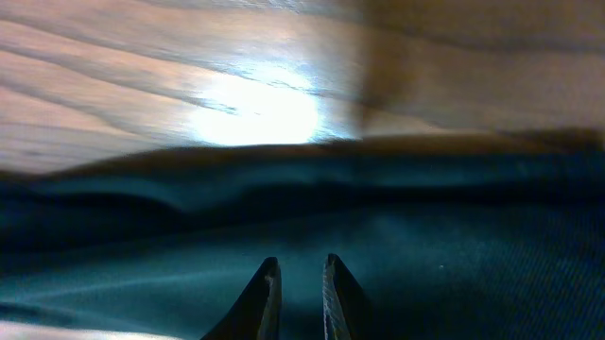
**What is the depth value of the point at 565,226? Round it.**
11cm from the camera.

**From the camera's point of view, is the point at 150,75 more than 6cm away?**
Yes

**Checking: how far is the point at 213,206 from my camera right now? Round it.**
Looks like 14cm.

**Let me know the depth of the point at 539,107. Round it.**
10cm or so.

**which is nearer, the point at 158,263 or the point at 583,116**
The point at 583,116 is closer to the camera.

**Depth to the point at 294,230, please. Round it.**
14cm, roughly.

